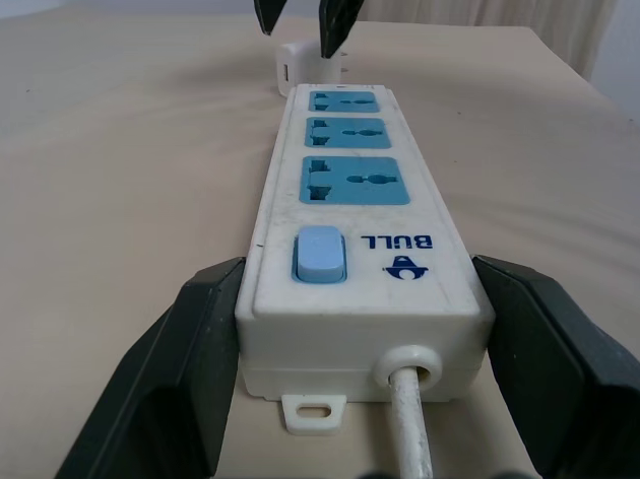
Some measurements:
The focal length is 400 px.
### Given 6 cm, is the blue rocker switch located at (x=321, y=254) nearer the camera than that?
Nope.

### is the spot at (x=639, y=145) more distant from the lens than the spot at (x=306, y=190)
Yep.

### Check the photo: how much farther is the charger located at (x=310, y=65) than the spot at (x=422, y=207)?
About 17.0 cm.

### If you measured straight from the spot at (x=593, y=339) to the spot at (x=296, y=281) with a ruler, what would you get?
About 5.6 cm.

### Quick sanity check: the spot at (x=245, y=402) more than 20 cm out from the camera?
Nope.

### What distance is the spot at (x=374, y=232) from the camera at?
About 10.6 cm.

